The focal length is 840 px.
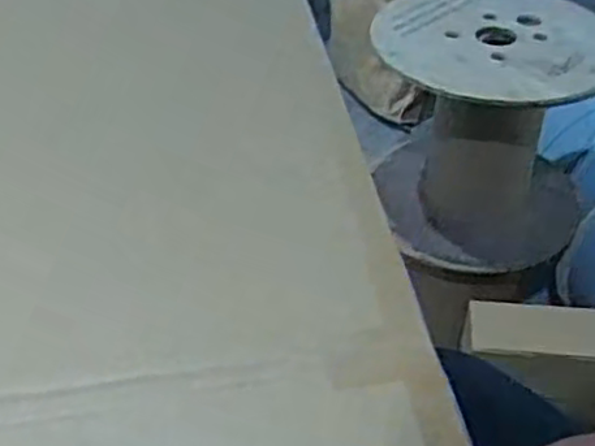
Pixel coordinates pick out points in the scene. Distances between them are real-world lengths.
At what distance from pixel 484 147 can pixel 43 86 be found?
2.224 feet

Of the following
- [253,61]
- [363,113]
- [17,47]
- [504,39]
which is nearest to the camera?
[17,47]

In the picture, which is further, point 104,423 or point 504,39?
point 504,39

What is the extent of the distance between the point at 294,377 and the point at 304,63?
653 millimetres

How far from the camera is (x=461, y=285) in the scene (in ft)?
4.270

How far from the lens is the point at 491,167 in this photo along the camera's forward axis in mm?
1347

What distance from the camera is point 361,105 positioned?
6.764ft

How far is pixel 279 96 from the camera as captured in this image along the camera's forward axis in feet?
3.664

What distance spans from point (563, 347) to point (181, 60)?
2.072 feet

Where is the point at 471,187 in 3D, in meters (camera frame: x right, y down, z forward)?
(0.280, -0.056, 1.352)

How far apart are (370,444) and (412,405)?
0.037m

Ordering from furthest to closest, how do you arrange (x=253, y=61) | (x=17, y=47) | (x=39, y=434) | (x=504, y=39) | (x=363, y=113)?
(x=363, y=113) > (x=504, y=39) > (x=253, y=61) > (x=17, y=47) > (x=39, y=434)

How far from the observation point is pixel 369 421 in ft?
1.597

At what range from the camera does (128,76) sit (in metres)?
1.067

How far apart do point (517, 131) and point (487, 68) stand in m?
0.224

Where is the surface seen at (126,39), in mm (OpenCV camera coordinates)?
(-208, -224, 1043)

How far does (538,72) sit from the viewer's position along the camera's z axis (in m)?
1.105

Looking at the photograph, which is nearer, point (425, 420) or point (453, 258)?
point (425, 420)

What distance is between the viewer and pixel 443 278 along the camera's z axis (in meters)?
1.285

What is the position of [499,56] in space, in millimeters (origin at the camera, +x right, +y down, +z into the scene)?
(273, -225, 1145)

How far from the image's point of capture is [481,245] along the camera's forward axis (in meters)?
1.304

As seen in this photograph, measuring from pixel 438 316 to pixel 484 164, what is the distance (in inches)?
9.96

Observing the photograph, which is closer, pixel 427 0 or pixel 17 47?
pixel 17 47
